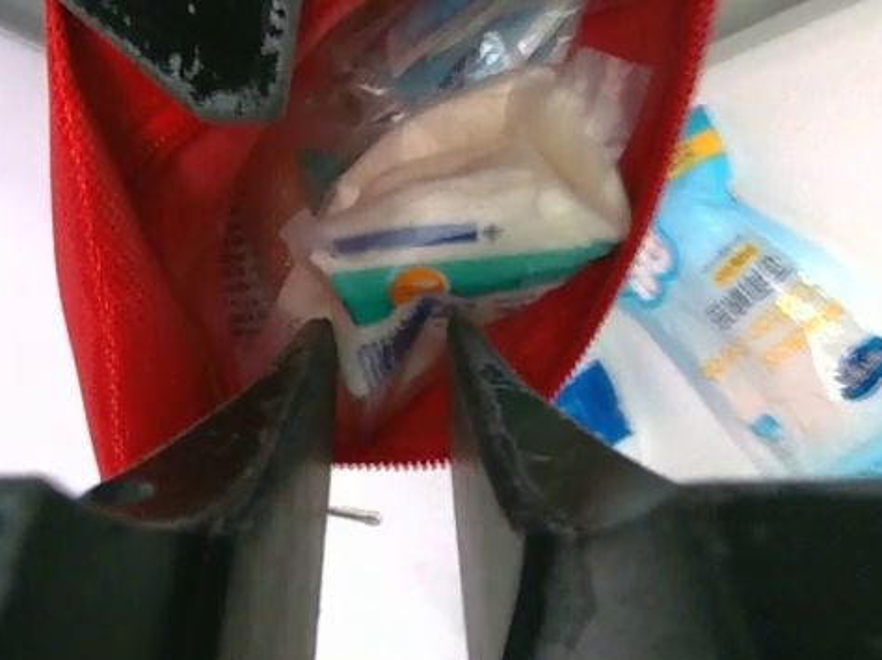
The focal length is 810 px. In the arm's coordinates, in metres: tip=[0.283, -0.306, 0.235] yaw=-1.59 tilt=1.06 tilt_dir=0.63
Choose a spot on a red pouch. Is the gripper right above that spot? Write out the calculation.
Red pouch: pixel (134, 276)
Where the gripper would land: (389, 337)
Gap right in the picture ~ 0.010 m, after correcting for the viewing angle (in raw pixels, the point is left of the landing spot)
Gap up in the picture ~ 0.019 m
Picture right, in the arm's axes = (cos(yaw), sin(yaw)) = (cos(-1.59), sin(-1.59)) = (-0.019, -1.000)
Picture up, in the arm's axes = (-sin(yaw), cos(yaw)) = (1.000, -0.019)
Move = gap right * picture right + gap up * picture up = 0.010 * (-0.019, -1.000) + 0.019 * (1.000, -0.019) = (0.019, -0.010) m
Target = tip + move = (0.283, -0.306) + (0.019, -0.010) = (0.302, -0.316) m
Length of the move = sqrt(0.019**2 + (-0.010)**2) = 0.021 m
Lined up (within 0.02 m)? 0.021 >= 0.02, so no
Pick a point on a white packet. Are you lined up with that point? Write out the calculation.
White packet: pixel (471, 203)
Where the gripper would land: (389, 337)
Gap right in the picture ~ 0.029 m
Gap up in the picture ~ 0.027 m
Picture right, in the arm's axes = (cos(yaw), sin(yaw)) = (cos(-1.59), sin(-1.59)) = (-0.019, -1.000)
Picture up, in the arm's axes = (-sin(yaw), cos(yaw)) = (1.000, -0.019)
Move = gap right * picture right + gap up * picture up = 0.029 * (-0.019, -1.000) + 0.027 * (1.000, -0.019) = (0.026, -0.030) m
Target = tip + move = (0.283, -0.306) + (0.026, -0.030) = (0.309, -0.336) m
Length of the move = sqrt(0.026**2 + (-0.030)**2) = 0.040 m
Lined up (within 0.02 m)? 0.040 >= 0.02, so no
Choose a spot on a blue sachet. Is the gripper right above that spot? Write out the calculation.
Blue sachet: pixel (797, 352)
Where the gripper would land: (389, 337)
Gap right in the picture ~ -0.004 m
Gap up in the picture ~ -0.040 m
Picture right, in the arm's axes = (cos(yaw), sin(yaw)) = (cos(-1.59), sin(-1.59)) = (-0.019, -1.000)
Picture up, in the arm's axes = (-sin(yaw), cos(yaw)) = (1.000, -0.019)
Move = gap right * picture right + gap up * picture up = -0.004 * (-0.019, -1.000) + (-0.040) * (1.000, -0.019) = (-0.040, 0.005) m
Target = tip + move = (0.283, -0.306) + (-0.040, 0.005) = (0.243, -0.301) m
Length of the move = sqrt((-0.040)**2 + 0.005**2) = 0.040 m
Lined up (within 0.02 m)? 0.040 >= 0.02, so no
